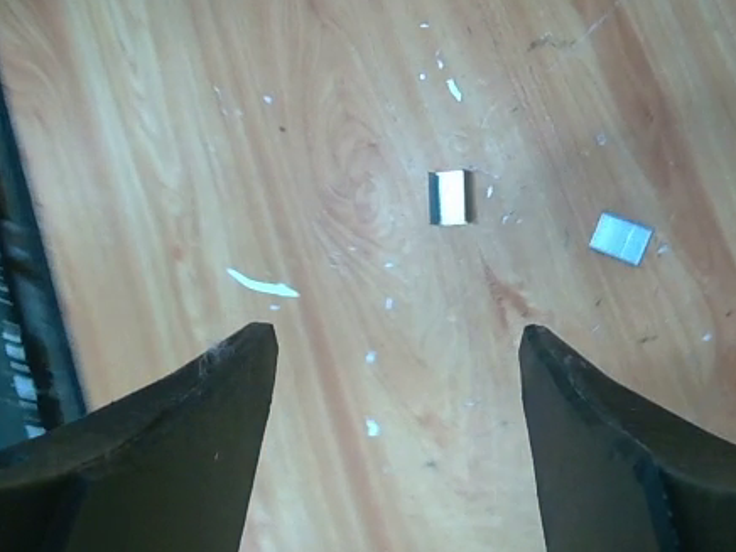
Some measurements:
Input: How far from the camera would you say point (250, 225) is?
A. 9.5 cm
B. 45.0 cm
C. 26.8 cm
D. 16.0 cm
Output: C
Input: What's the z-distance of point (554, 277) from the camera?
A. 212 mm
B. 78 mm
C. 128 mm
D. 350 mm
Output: A
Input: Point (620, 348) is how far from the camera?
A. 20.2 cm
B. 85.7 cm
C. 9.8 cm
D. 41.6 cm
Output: A
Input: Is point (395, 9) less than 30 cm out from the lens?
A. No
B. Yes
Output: B
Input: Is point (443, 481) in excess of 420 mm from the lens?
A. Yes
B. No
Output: B
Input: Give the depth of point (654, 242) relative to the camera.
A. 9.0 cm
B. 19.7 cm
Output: B
